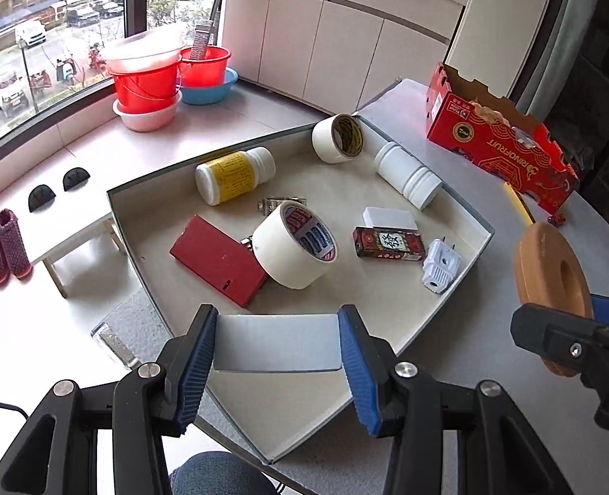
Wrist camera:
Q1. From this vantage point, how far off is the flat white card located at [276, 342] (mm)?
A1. 110 mm.

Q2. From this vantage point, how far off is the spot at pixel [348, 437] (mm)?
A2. 161 mm.

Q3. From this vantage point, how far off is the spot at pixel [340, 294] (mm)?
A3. 218 mm.

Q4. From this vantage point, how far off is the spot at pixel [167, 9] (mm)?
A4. 1071 mm.

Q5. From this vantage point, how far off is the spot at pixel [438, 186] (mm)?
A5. 276 mm.

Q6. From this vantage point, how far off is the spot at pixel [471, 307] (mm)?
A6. 245 mm.

